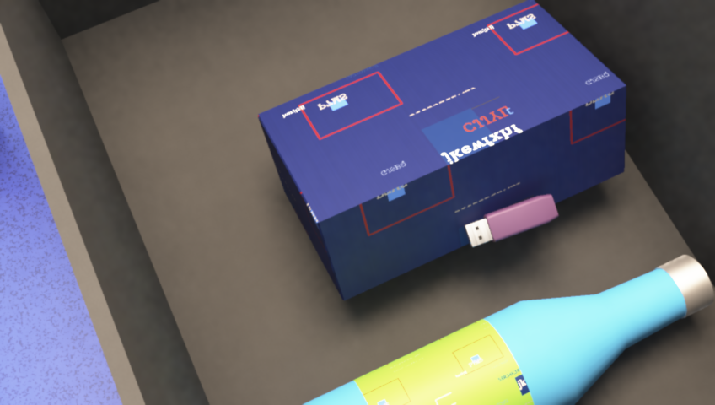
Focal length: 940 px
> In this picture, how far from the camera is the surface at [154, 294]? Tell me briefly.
The depth at the surface at [154, 294] is 486 mm.
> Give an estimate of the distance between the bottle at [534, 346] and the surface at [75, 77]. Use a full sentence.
As the crow flies, the bottle at [534, 346] to the surface at [75, 77] is 331 mm.
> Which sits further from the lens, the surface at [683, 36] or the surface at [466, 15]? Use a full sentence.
When the surface at [466, 15] and the surface at [683, 36] are compared by camera distance, the farther is the surface at [466, 15].
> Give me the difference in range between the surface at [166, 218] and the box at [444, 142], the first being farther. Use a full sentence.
The camera's distance to the surface at [166, 218] is greater than its distance to the box at [444, 142] by 84 mm.
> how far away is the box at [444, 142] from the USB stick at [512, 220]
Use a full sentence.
The distance of the USB stick at [512, 220] from the box at [444, 142] is about 58 mm.
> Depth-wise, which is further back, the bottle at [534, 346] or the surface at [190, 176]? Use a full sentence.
Between the bottle at [534, 346] and the surface at [190, 176], the more distant from the lens is the surface at [190, 176].
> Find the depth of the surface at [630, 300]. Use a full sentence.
Looking through the camera, the surface at [630, 300] is about 488 mm away.
